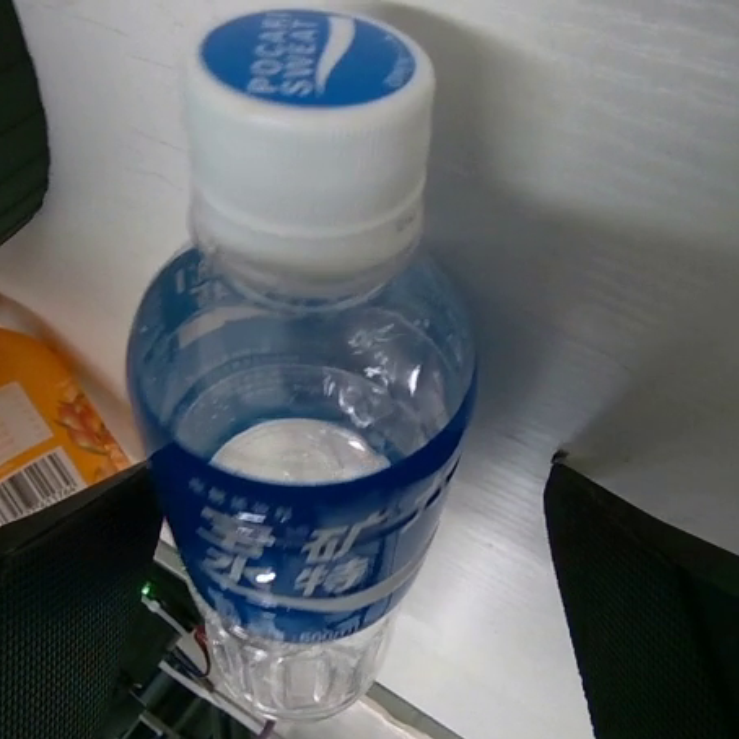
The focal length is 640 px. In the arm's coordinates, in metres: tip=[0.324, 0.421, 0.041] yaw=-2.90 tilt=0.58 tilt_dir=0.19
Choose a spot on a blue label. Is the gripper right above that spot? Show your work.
Blue label: at (295, 57)
Going straight down, the gripper lands at: (406, 410)
Error right in the picture ≈ -0.001 m
Error up in the picture ≈ 0.094 m
Picture right, in the arm's axes = (cos(yaw), sin(yaw)) = (cos(-2.90), sin(-2.90)) = (-0.971, -0.239)
Picture up, in the arm's axes = (-sin(yaw), cos(yaw)) = (0.239, -0.971)
Move = error right × picture right + error up × picture up = -0.001 × (-0.971, -0.239) + 0.094 × (0.239, -0.971) = (0.023, -0.091) m
Goal = tip + move = (0.324, 0.421) + (0.023, -0.091) = (0.347, 0.330) m
Distance to move = √(0.023² + (-0.091)²) = 0.094 m
Lined up (within 0.02 m)? 0.094 ≥ 0.02, so no
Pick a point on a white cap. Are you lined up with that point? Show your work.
White cap: at (306, 101)
Going straight down, the gripper lands at: (406, 410)
Error right in the picture ≈ 0.006 m (measured parallel to the ground, though from here the point appears left of the landing spot)
Error up in the picture ≈ 0.092 m
Picture right, in the arm's axes = (cos(yaw), sin(yaw)) = (cos(-2.90), sin(-2.90)) = (-0.971, -0.239)
Picture up, in the arm's axes = (-sin(yaw), cos(yaw)) = (0.239, -0.971)
Move = error right × picture right + error up × picture up = 0.006 × (-0.971, -0.239) + 0.092 × (0.239, -0.971) = (0.016, -0.091) m
Goal = tip + move = (0.324, 0.421) + (0.016, -0.091) = (0.340, 0.330) m
Distance to move = √(0.016² + (-0.091)²) = 0.092 m
Lined up (within 0.02 m)? 0.092 ≥ 0.02, so no
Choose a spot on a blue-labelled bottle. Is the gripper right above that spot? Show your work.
Blue-labelled bottle: at (303, 354)
Going straight down, the gripper lands at: (406, 410)
Error right in the picture ≈ 0.006 m (measured parallel to the ground, though from here the point appears left of the landing spot)
Error up in the picture ≈ 0.058 m
Picture right, in the arm's axes = (cos(yaw), sin(yaw)) = (cos(-2.90), sin(-2.90)) = (-0.971, -0.239)
Picture up, in the arm's axes = (-sin(yaw), cos(yaw)) = (0.239, -0.971)
Move = error right × picture right + error up × picture up = 0.006 × (-0.971, -0.239) + 0.058 × (0.239, -0.971) = (0.008, -0.058) m
Goal = tip + move = (0.324, 0.421) + (0.008, -0.058) = (0.332, 0.363) m
Distance to move = √(0.008² + (-0.058)²) = 0.059 m
Lined up (within 0.02 m)? 0.059 ≥ 0.02, so no
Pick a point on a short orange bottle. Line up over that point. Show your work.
Short orange bottle: at (2, 422)
Going straight down, the gripper lands at: (406, 410)
Error right in the picture ≈ -0.153 m
Error up in the picture ≈ -0.066 m
Picture right, in the arm's axes = (cos(yaw), sin(yaw)) = (cos(-2.90), sin(-2.90)) = (-0.971, -0.239)
Picture up, in the arm's axes = (-sin(yaw), cos(yaw)) = (0.239, -0.971)
Move = error right × picture right + error up × picture up = -0.153 × (-0.971, -0.239) + (-0.066) × (0.239, -0.971) = (0.133, 0.101) m
Goal = tip + move = (0.324, 0.421) + (0.133, 0.101) = (0.457, 0.522) m
Distance to move = √(0.133² + 0.101²) = 0.167 m
Lined up before the move (within 0.02 m)? 0.167 ≥ 0.02, so no
